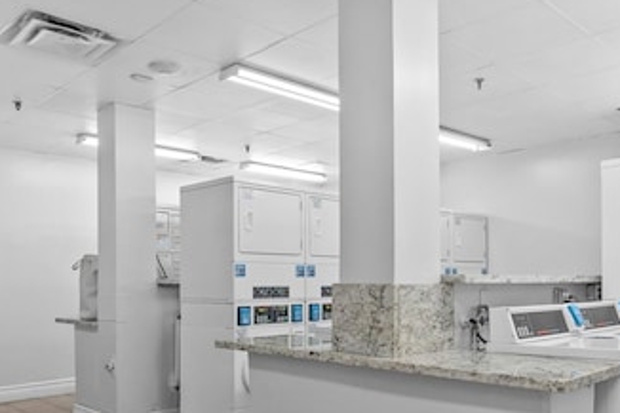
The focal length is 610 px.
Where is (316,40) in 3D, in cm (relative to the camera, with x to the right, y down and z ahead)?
(5, -105, 404)

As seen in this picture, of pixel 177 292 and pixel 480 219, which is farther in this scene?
pixel 480 219

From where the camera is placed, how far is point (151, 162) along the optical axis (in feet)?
18.6

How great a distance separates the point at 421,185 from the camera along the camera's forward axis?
3128mm

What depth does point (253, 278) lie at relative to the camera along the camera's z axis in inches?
185

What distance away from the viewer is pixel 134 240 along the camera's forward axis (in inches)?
216

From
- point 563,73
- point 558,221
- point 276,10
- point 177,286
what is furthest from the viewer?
point 558,221

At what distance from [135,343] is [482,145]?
4249 mm

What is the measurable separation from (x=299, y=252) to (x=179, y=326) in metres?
1.25

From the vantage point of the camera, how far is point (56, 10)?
146 inches

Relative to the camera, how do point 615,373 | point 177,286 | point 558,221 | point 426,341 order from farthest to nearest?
point 558,221 → point 177,286 → point 426,341 → point 615,373

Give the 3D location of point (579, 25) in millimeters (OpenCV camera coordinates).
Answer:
(1694, -1124, 3834)

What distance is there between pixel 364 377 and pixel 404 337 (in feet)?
0.93

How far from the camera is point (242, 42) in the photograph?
411cm

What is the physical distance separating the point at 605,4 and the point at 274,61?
2.15 m

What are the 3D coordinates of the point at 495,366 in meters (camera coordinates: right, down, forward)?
(0.78, 0.67, 2.48)

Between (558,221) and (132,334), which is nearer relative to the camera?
(132,334)

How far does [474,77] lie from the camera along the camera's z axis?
15.6 feet

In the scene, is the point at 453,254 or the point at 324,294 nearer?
the point at 324,294

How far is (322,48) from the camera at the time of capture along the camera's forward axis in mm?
4151

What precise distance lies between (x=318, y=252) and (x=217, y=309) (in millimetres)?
979

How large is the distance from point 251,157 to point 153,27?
3.69 meters

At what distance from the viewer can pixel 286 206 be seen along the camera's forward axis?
493cm
